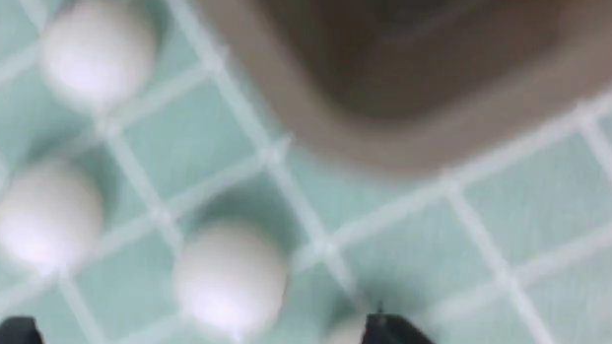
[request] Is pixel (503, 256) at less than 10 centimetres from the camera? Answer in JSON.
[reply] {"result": false}
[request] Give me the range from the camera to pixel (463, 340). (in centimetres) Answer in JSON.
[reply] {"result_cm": 31.5}
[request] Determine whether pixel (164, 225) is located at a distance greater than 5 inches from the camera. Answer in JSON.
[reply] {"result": true}
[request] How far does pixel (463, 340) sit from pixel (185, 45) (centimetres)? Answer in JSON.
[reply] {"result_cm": 14.0}
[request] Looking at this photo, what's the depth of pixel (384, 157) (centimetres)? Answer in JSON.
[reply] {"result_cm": 22.1}
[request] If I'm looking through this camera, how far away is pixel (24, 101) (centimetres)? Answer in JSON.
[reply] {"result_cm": 31.9}
